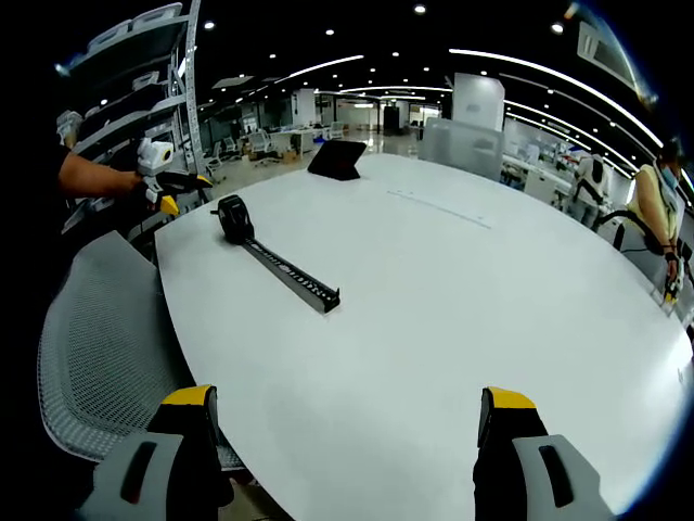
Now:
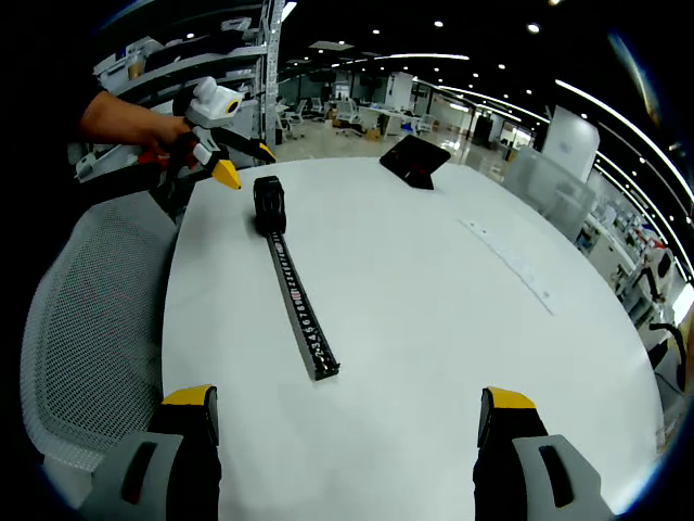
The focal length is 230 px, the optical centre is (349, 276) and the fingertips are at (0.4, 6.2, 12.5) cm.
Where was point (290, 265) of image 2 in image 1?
[270, 254]
